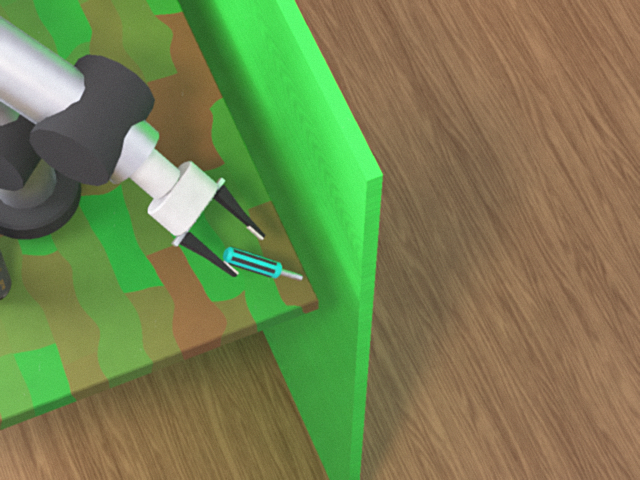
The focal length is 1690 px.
Q1. How far from the camera would you say the screwdriver at pixel <257, 264> is? Give it in feet. Number only.
A1. 6.9

Q2. How far is the screwdriver at pixel <257, 264> located from point <391, 245>? Give it in feet. Number only.
A2. 3.9

Q3. From where this photo was taken, how far away is point <1, 142>? Give it in feet. Number only.
A3. 6.7

Q4. Find how much deeper point <437, 74> is than point <54, 161> in this image. Give it in feet. Number only.
A4. 4.7

Q5. Point <391, 245> is how far from the camera? Give it in feet. Number only.
A5. 10.7

Q6. How far does point <587, 132> lie from the point of view of this shot? Give it in feet. Number only.
A6. 11.1

Q7. Estimate, in the real 3D scene, the distance from point <79, 53> to point <1, 142>. Give it in feet. Number only.
A7. 1.2

Q8. Work out how far point <79, 53> is from the camera's viewpoint. Give it in feet. Number only.
A8. 7.7

